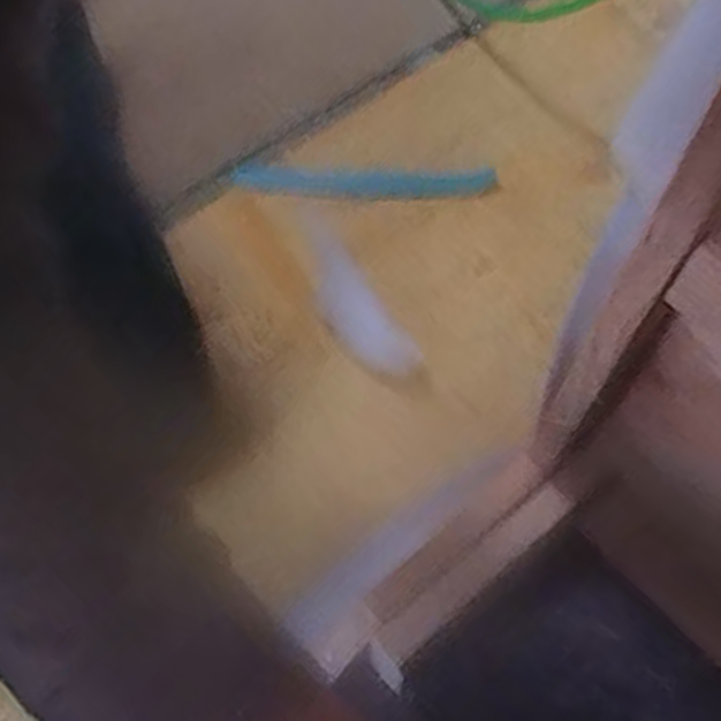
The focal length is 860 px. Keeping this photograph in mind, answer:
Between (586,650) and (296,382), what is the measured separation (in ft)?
0.930

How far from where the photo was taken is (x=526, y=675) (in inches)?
22.73

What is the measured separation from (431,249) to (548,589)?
0.975 ft

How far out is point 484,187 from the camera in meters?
0.766

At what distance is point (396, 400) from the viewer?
66.7 centimetres

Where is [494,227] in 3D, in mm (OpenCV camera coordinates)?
(113, -113, 744)

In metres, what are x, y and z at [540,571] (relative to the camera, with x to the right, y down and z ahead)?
(0.124, 0.146, 0.601)

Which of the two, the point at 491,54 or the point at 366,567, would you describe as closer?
the point at 366,567

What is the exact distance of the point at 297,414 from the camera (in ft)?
2.178

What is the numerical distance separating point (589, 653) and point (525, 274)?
300 millimetres

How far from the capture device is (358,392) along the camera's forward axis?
670 millimetres

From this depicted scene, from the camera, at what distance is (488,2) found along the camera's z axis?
2.654 ft

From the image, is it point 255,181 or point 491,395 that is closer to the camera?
point 491,395

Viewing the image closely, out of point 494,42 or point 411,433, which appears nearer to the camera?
point 411,433

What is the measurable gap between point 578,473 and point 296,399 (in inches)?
8.64

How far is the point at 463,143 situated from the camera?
2.561ft

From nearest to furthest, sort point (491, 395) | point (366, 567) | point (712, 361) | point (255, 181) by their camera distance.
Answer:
point (712, 361), point (366, 567), point (491, 395), point (255, 181)

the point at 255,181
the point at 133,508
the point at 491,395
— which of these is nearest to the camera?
the point at 133,508

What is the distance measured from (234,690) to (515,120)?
62.8cm

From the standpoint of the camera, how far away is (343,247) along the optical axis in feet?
2.359

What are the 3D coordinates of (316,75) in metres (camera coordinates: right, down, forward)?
(-0.043, -0.271, 0.825)

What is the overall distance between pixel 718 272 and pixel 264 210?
45.7 cm

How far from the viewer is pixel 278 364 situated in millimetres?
683
